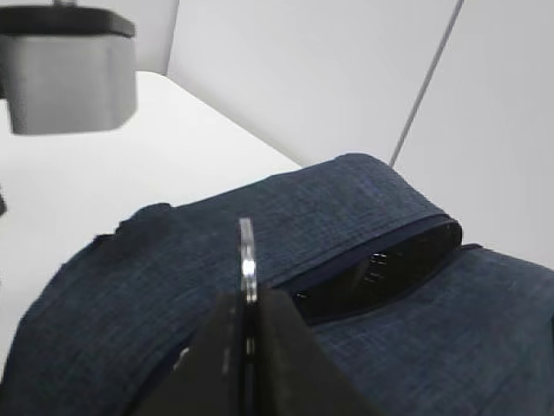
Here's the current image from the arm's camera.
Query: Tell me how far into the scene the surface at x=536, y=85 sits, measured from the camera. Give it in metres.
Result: I'd estimate 0.518 meters.
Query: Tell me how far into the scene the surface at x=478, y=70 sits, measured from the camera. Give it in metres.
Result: I'd estimate 0.550 meters.
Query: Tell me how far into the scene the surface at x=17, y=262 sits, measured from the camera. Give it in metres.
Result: I'd estimate 0.451 meters.
